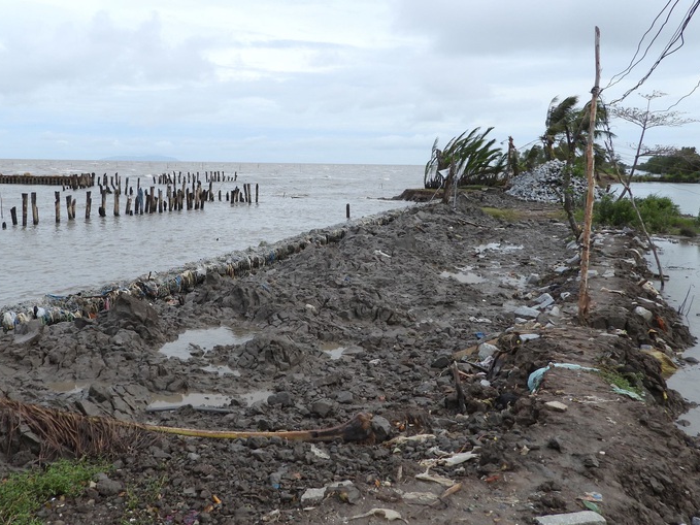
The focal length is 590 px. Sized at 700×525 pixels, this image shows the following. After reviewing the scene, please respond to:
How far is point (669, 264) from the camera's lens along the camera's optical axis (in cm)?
1327

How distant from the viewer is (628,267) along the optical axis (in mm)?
11095

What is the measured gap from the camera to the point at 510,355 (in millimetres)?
5908

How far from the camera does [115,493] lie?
3.46 metres

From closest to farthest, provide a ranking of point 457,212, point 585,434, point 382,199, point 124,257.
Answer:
point 585,434, point 124,257, point 457,212, point 382,199

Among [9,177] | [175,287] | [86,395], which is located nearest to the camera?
[86,395]

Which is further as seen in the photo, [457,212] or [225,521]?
[457,212]

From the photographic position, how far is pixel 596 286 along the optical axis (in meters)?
9.30

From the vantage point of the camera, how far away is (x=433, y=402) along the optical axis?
518 centimetres

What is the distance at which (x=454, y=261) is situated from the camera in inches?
511

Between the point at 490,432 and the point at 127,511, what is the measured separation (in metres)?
2.49

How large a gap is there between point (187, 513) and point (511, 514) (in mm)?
1775

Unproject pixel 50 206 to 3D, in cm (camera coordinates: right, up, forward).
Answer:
(-1577, 292, 3101)

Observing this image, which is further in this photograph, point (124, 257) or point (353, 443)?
point (124, 257)

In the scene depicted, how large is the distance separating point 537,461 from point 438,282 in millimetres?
6684

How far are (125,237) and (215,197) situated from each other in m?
24.1

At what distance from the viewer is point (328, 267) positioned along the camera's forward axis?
441 inches

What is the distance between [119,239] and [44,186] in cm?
3382

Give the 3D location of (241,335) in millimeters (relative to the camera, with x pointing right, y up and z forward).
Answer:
(-1403, -949, 7659)

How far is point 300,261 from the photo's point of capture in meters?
12.4

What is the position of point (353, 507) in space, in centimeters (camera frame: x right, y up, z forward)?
(2, -134, 324)

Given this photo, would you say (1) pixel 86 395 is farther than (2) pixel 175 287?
No

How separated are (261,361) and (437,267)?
6.62m
